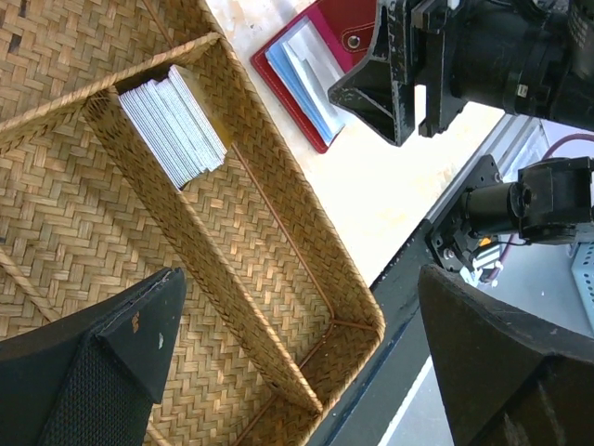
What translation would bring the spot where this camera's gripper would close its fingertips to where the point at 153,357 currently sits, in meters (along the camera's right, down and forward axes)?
(-0.043, 0.020, -0.031)

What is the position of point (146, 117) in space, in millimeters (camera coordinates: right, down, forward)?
(-78, -54, 206)

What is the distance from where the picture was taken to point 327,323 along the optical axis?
36.2cm

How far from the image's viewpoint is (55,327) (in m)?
0.090

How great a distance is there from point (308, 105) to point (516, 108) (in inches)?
7.00

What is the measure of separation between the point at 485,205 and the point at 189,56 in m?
0.383

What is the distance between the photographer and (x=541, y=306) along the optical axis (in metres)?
0.645

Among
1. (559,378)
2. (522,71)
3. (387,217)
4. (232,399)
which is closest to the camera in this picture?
(559,378)

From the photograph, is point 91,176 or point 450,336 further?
point 91,176

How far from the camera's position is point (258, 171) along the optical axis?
1.037 feet

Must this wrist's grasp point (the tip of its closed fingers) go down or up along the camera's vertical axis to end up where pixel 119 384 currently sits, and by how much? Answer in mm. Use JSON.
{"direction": "down", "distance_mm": 19}

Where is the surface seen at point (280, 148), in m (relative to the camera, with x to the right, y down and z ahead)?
(-0.011, -0.051, 0.274)

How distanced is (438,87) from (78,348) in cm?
22.5

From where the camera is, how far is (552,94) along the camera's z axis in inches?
8.03

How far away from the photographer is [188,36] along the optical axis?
269 mm

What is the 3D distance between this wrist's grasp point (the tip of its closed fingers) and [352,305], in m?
0.199

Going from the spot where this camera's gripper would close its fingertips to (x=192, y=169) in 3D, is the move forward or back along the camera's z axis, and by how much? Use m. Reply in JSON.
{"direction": "forward", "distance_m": 0.071}

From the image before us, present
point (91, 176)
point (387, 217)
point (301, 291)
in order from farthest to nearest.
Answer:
point (387, 217), point (301, 291), point (91, 176)

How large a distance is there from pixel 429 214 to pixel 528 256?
10.58 inches

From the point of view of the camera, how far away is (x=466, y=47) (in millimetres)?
221

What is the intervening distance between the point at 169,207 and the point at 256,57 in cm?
16.1

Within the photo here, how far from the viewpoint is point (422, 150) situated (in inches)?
18.84

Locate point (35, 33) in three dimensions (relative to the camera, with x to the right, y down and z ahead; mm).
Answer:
(-155, -112, 236)

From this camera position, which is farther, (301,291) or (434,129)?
(301,291)

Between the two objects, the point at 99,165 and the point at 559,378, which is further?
the point at 99,165

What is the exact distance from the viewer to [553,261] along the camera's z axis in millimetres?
693
